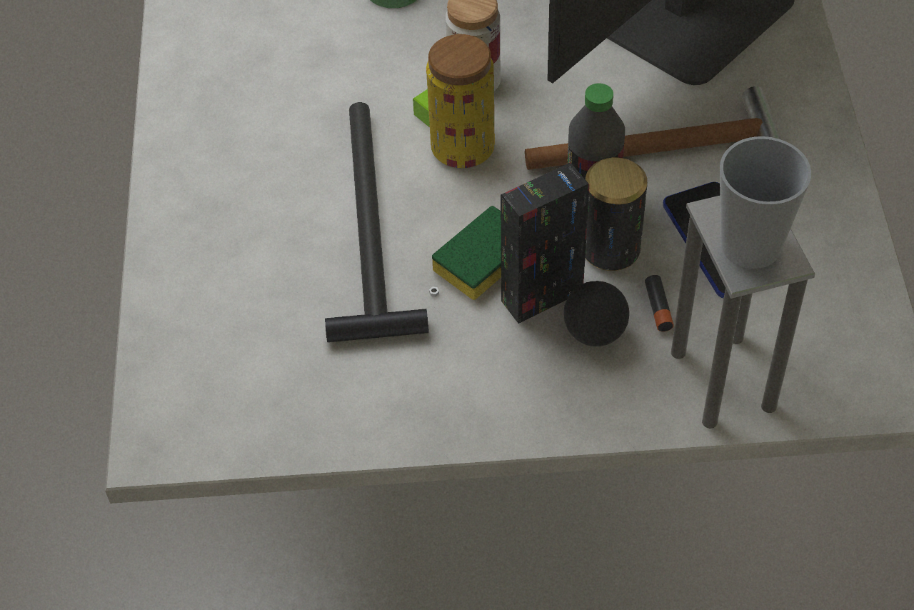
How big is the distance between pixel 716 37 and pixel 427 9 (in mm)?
368

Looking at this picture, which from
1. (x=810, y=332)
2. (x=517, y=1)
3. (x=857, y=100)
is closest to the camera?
(x=810, y=332)

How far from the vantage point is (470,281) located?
67.96 inches

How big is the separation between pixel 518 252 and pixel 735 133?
380mm

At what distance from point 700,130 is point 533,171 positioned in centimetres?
20.2

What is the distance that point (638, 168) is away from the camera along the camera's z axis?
1692mm

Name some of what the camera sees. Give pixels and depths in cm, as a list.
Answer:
- jar (460, 101): 176.6 cm

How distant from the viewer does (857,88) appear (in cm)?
315.3

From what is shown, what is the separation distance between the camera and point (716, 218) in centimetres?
150.0

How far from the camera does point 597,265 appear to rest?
1.759m

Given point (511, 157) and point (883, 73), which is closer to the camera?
point (511, 157)

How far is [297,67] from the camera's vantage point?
1971mm

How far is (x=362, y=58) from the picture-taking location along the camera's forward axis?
6.487ft

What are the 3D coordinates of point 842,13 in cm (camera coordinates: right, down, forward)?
(79.9, -60.3, 328.2)

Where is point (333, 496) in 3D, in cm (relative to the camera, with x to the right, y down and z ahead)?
(-20.4, 31.7, 262.4)

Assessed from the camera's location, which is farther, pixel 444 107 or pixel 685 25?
pixel 685 25

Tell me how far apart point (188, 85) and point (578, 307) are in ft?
2.009

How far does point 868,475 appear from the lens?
2620mm
